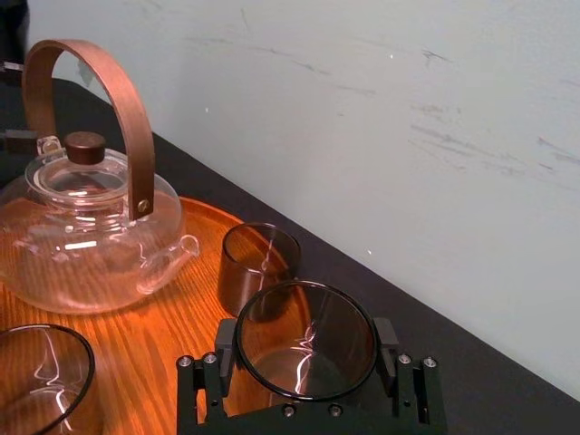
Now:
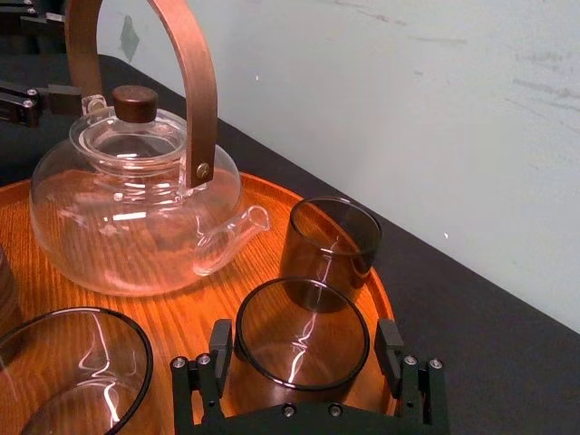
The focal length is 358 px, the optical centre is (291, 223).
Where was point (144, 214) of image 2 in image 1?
[94, 243]
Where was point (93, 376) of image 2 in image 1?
[45, 385]
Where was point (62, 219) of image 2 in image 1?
[17, 249]
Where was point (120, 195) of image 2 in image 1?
[71, 227]
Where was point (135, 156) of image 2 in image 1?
[85, 193]
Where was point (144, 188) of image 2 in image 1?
[94, 220]
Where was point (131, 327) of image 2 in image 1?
[79, 341]
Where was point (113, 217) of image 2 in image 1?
[65, 247]
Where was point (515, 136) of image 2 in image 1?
[415, 170]
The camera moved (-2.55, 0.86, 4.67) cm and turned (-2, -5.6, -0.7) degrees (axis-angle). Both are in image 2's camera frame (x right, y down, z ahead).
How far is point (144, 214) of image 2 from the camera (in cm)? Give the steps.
Same point in image 1: (94, 243)
Lens distortion: small
Without the rotation = (94, 243) rotated by (2, 5.6, 0.7) degrees = (137, 228)
Parallax in y = 228 - 214 = 14 px
Pixels from centre = 228 - 223 = 5 px
Depth = (focal length * move down - pixels from centre * move ahead) / parallax = (358 * 0.86 - 5 * 4.67) / 14 = (307.88 - 23.35) / 14 = 284.53 / 14 = 20.3 cm
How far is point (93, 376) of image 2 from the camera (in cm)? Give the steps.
Same point in image 1: (45, 385)
Lens distortion: small
Without the rotation = (45, 385) rotated by (2, 5.6, 0.7) degrees = (95, 359)
Parallax in y = 359 - 376 = -17 px
Pixels from centre = 359 - 223 = 136 px
Depth = (focal length * move down - pixels from centre * move ahead) / parallax = (358 * 0.86 - 136 * 4.67) / (-17) = (307.88 - 635.12) / (-17) = -327.24 / (-17) = 19.2 cm
